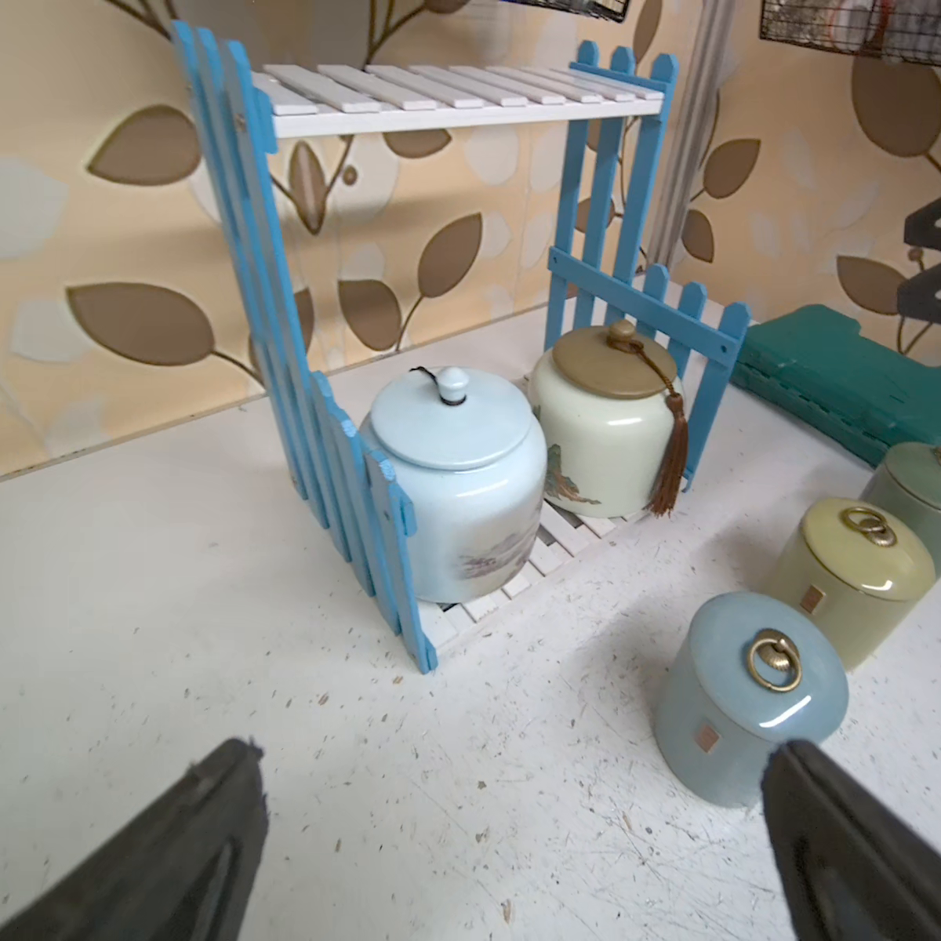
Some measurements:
- Left or right of the gripper: the yellow-green canister at pixel (852, 573)?
- right
- left/right distance from the fingertips to the blue-grey canister at pixel (758, 691)
[metres]
- 0.115 m right
- How much more must the gripper move forward for its fingers to be level with the brown tasselled lid at pixel (607, 370), in metres?
- approximately 0.312 m
